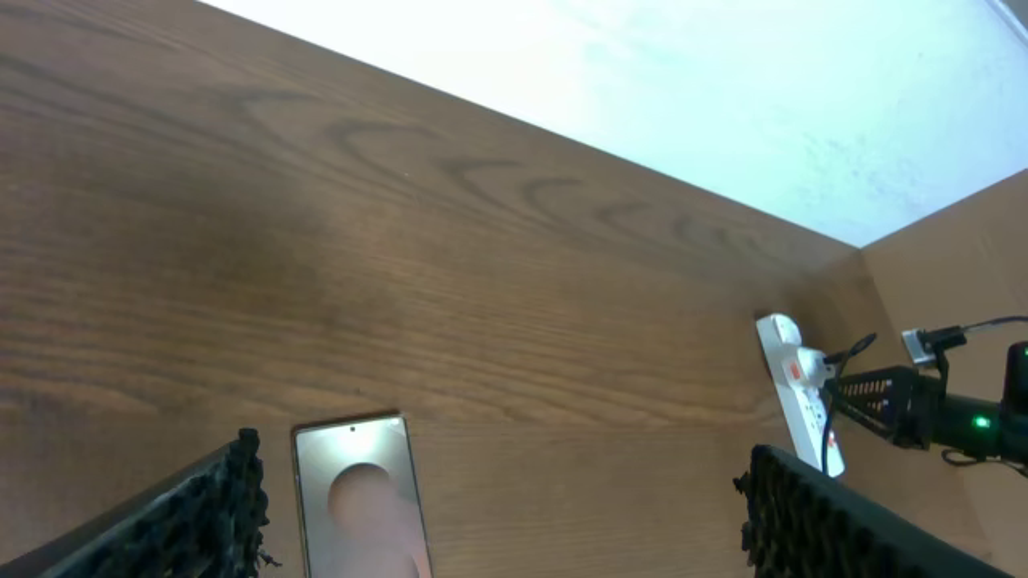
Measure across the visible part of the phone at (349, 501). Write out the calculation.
Actual size ~ 7.7 cm
Edge pixels: (299, 508), (417, 494)
Size in pixels = sqrt((417 - 299)**2 + (508 - 494)**2) = 119 px
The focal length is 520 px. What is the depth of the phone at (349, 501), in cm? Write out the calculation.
Depth = focal length * actual size / size in pixels = 520 * 7.7 / 119 = 33.6 cm
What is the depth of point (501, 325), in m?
0.48
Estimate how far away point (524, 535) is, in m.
0.41
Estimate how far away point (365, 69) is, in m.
0.52
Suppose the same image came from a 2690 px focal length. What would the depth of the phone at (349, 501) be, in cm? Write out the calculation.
Depth = focal length * actual size / size in pixels = 2690 * 7.7 / 119 = 174.1 cm
